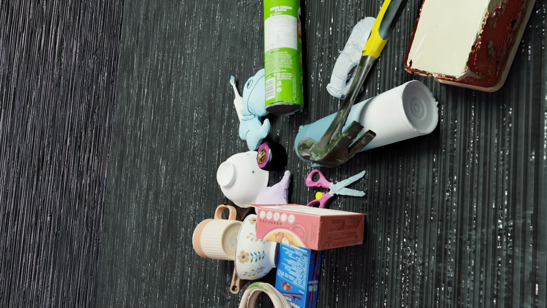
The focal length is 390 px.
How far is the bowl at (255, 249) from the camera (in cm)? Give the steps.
Edges: (256, 215), (250, 280)
Physical size across the view ~ 11.4 cm
Apparent size = sqrt((256 - 250)**2 + (280 - 215)**2) = 65 px
Depth = focal length * physical size / apparent size = 390 * 11.4 / 65 = 68.4 cm
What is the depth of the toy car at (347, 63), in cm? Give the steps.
Edges: (366, 17), (335, 97)
Physical size across the view ~ 12.4 cm
Apparent size = sqrt((366 - 335)**2 + (97 - 17)**2) = 86 px
Depth = focal length * physical size / apparent size = 390 * 12.4 / 86 = 56.2 cm
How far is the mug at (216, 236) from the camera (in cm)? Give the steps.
Edges: (220, 204), (220, 259)
Physical size across the view ~ 11.5 cm
Apparent size = 259 - 204 = 55 px
Depth = focal length * physical size / apparent size = 390 * 11.5 / 55 = 81.5 cm
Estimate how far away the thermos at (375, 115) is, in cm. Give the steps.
Edges: (294, 149), (436, 101)
Physical size across the view ~ 20.3 cm
Apparent size = sqrt((436 - 294)**2 + (149 - 101)**2) = 150 px
Depth = focal length * physical size / apparent size = 390 * 20.3 / 150 = 52.8 cm
